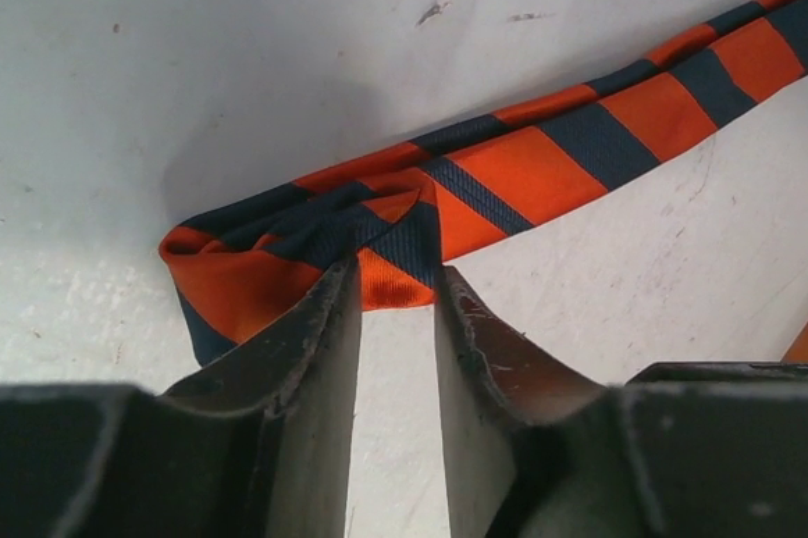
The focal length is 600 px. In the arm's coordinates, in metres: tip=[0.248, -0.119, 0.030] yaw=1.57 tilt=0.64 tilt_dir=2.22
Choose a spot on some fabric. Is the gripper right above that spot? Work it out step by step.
Fabric: pixel (480, 180)
Where the gripper would land: (390, 276)
Offset right in the image ≈ 0.038 m
Offset up in the image ≈ 0.010 m
Image right, in the arm's axes = (cos(yaw), sin(yaw)) = (cos(1.57), sin(1.57)) = (0.001, 1.000)
Image up, in the arm's axes = (-sin(yaw), cos(yaw)) = (-1.000, 0.001)
Move = offset right × image right + offset up × image up = 0.038 × (0.001, 1.000) + 0.010 × (-1.000, 0.001) = (-0.010, 0.038) m
Goal = tip + move = (0.248, -0.119) + (-0.010, 0.038) = (0.238, -0.081) m
Length of the move = √((-0.010)² + 0.038²) = 0.039 m
Lined up (within 0.02 m)? 0.039 ≥ 0.02, so no
